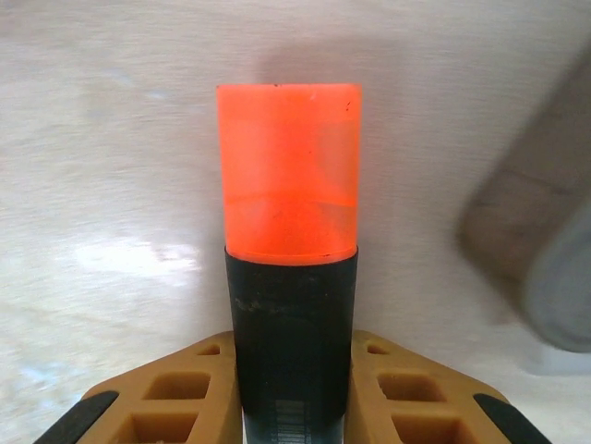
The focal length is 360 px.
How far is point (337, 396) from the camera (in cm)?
7.8
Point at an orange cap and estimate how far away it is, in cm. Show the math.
Position in the image: (288, 136)
Endpoints: (289, 84), (289, 265)
Size in the image = 265 − 84 = 181 px
True size ≈ 3.1 cm
Depth = focal length × true size / size in the image = 360 × 3.1 / 181 = 6.2 cm
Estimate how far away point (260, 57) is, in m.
0.075
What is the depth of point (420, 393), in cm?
7.2
